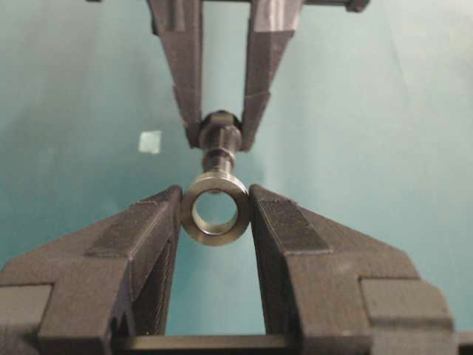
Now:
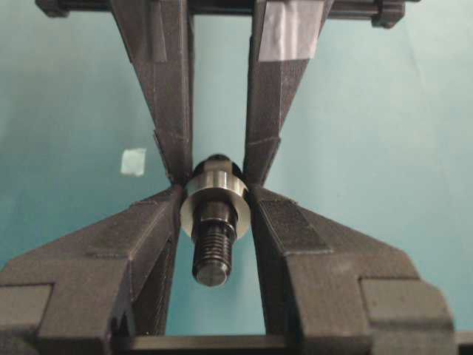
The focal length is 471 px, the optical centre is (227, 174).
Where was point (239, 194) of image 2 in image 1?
moved
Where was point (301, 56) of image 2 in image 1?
[287, 28]
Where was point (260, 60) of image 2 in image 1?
[255, 31]
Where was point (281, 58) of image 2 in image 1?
[272, 29]
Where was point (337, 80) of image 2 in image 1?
[324, 71]
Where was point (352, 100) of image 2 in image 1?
[337, 87]
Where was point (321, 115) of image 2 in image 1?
[310, 99]
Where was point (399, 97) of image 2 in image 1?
[379, 86]
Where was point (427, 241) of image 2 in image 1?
[400, 203]
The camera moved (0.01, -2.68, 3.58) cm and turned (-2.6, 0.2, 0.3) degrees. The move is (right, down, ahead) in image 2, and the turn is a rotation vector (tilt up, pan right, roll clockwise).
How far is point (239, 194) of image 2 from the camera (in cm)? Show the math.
Same point in image 1: it moved, so can't triangulate
Depth by eye ≈ 15.1 cm
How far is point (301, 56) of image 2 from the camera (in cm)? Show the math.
Same point in image 1: (287, 28)
Lens distortion: small
Corrected for the turn = (287, 28) rotated by (2.6, -0.2, -0.3) degrees = (285, 4)
Shift in y = 4 − 56 = -52 px
Pixels from centre = 4 − 174 = -170 px
Depth = (focal length × move down − pixels from centre × move ahead) ÷ shift = (471 × (-2.68) − (-170) × 3.58) ÷ (-52) = (-1262.28 − (-608.6)) ÷ (-52) = -653.68 ÷ (-52) = 12.6 cm
